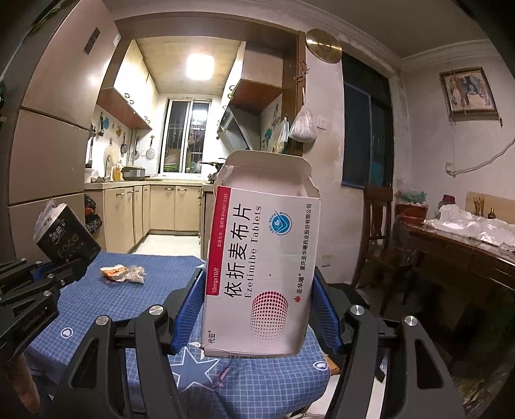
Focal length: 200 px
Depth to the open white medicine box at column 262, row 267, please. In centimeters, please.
Roughly 10.8 cm from the viewpoint.

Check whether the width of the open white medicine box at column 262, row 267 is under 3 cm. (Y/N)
N

